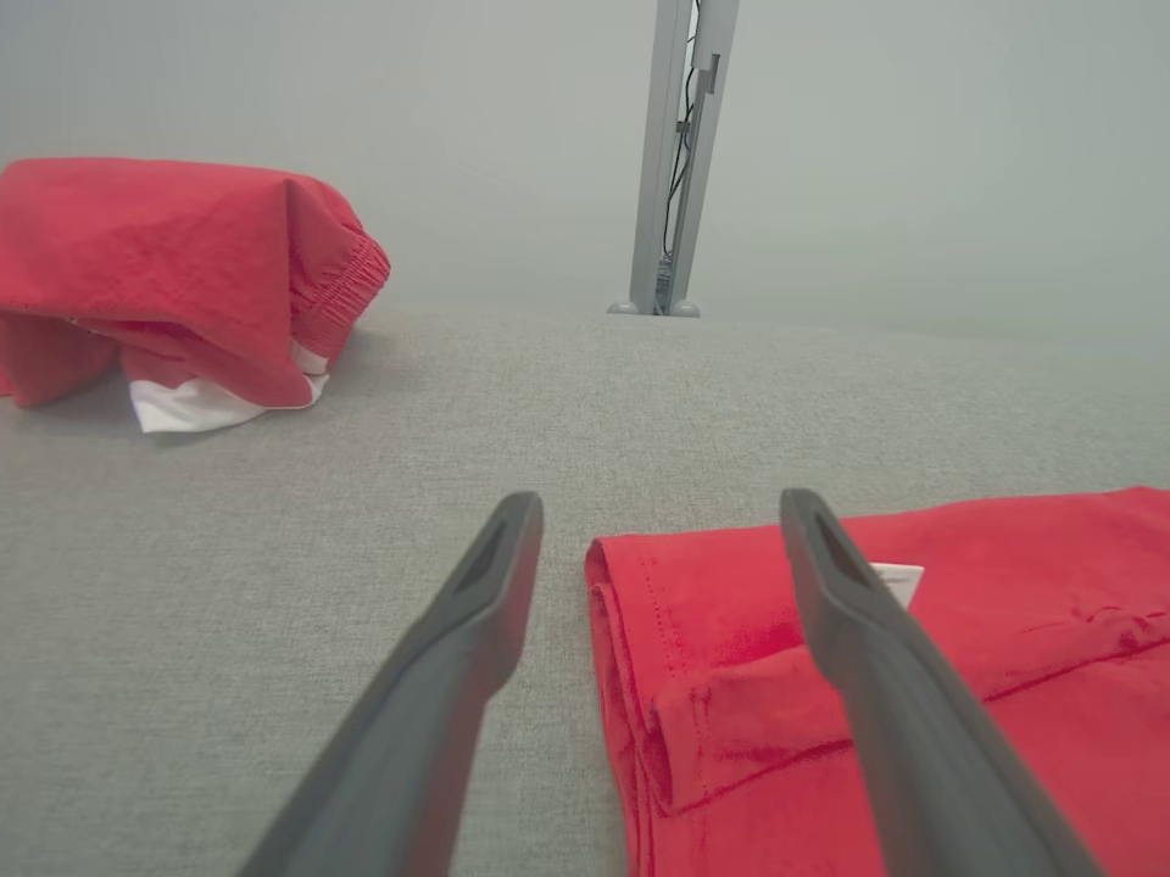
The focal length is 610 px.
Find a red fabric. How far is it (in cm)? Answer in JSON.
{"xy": [182, 266], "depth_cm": 22.7}
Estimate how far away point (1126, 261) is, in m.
0.76
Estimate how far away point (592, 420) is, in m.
0.31
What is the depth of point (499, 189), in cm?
63.2
